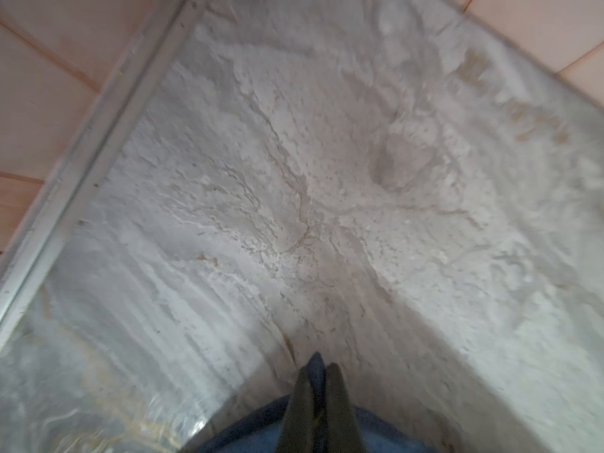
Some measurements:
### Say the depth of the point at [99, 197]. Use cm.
About 14.3 centimetres.

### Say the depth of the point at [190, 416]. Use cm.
About 13.8 centimetres.

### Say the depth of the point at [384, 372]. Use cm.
About 13.3 centimetres.

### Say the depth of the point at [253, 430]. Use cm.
About 13.2 centimetres.

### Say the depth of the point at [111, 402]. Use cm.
About 14.0 centimetres.

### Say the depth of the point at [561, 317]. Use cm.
About 12.9 centimetres.

